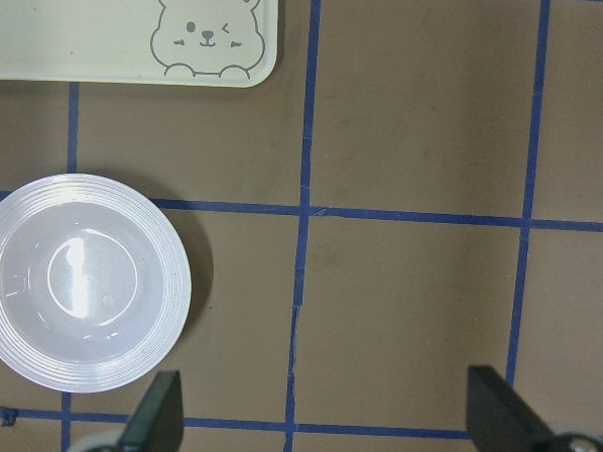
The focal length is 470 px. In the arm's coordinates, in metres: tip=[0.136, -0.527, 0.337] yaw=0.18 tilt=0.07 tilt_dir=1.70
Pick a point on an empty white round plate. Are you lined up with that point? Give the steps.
Empty white round plate: at (78, 295)
Spot straight below the gripper: (298, 257)
Offset right in the picture ≈ -0.234 m
Offset up in the picture ≈ -0.036 m
Picture right, in the arm's axes = (cos(yaw), sin(yaw)) = (cos(0.18), sin(0.18)) = (0.984, 0.179)
Picture up, in the arm's axes = (-sin(yaw), cos(yaw)) = (-0.179, 0.984)
Move = offset right × picture right + offset up × picture up = -0.234 × (0.984, 0.179) + (-0.036) × (-0.179, 0.984) = (-0.224, -0.077) m
Target = tip + move = (0.136, -0.527) + (-0.224, -0.077) = (-0.088, -0.604) m
Distance to move = √((-0.224)² + (-0.077)²) = 0.237 m
Lined up (within 0.02 m)? 0.237 ≥ 0.02, so no
